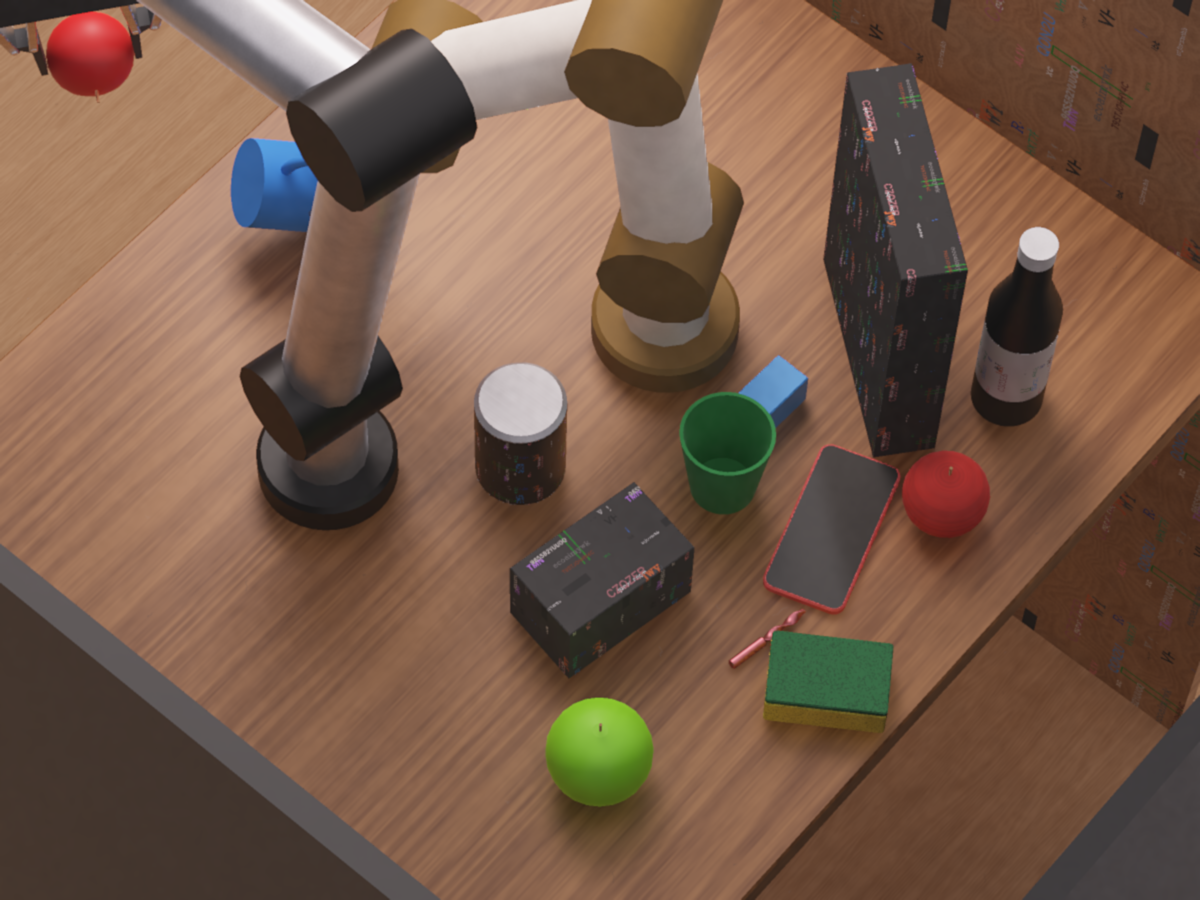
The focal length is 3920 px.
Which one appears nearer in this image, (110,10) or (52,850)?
(52,850)

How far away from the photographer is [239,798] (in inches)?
96.29

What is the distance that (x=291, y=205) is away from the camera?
3.221 metres

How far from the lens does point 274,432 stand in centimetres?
308.1

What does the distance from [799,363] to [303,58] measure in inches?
29.81

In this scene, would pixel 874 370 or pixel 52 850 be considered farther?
pixel 874 370

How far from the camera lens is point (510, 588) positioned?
121.85 inches

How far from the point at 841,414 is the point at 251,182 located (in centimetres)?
52.2

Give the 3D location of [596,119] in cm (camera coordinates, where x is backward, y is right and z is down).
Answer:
(-337.2, -0.3, -28.4)

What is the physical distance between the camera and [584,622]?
3.044 meters

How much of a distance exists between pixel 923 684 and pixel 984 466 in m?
0.207

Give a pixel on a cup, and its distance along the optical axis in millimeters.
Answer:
(726, 450), 3195 millimeters

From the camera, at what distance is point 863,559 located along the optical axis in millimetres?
3154

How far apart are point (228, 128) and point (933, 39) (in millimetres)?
1204

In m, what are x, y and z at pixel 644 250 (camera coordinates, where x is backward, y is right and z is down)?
(-3.081, 0.035, -0.157)

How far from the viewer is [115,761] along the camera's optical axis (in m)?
2.582

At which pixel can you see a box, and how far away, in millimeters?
(601, 579), 3063 millimeters

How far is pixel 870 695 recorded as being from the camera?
120.54 inches
